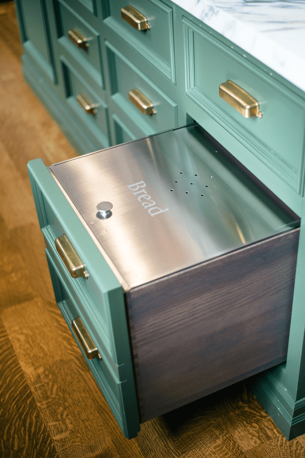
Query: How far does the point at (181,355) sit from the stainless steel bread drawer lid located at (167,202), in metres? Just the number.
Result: 0.32
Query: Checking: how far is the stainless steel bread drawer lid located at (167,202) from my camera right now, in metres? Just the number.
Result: 1.54
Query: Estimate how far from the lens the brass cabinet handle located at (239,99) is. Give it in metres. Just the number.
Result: 1.50
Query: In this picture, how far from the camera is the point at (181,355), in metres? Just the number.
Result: 1.50
